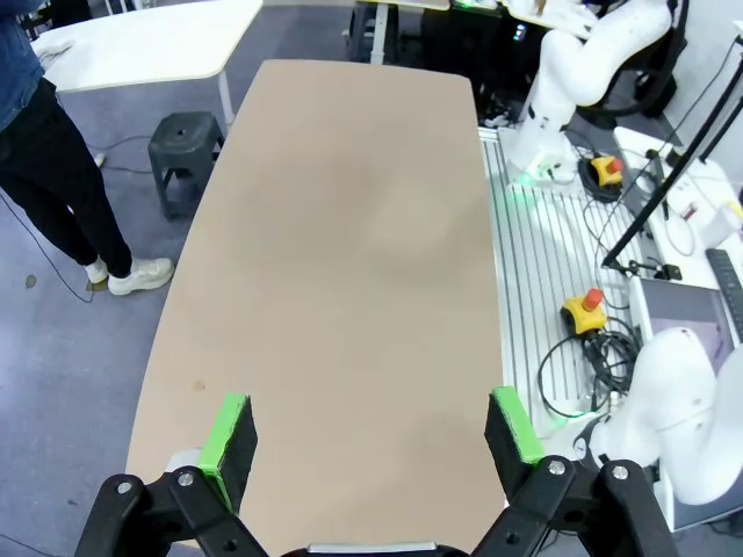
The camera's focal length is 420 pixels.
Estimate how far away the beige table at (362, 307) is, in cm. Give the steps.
Real span ≈ 60.1 cm
Edge pixels: (163, 309), (497, 306)
Span in the image = √((497 - 163)² + (309 - 306)²) = 334 px
Depth = focal length · real span / span in the image = 420 · 60.1 / 334 = 75.6 cm
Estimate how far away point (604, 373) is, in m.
0.796
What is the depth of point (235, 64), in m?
2.510
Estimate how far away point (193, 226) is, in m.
0.777
